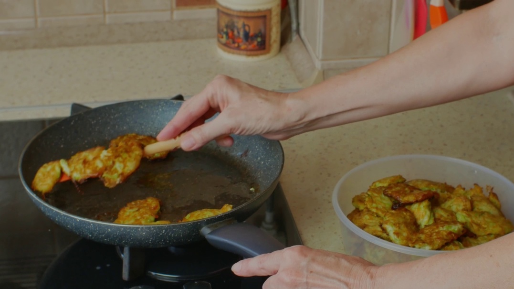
Can you estimate how long the pile of fried fritters is? In mm, please. Write numbers in words.
one hundred sixty-six millimetres
In the real world, how long is the clear plastic bowl? In mm, please. Write numbers in words.
one hundred ninety-four millimetres
what is distance of the pile of fried fritters to the camera
In mm, please. Write numbers in words.
nine hundred eighty-two millimetres
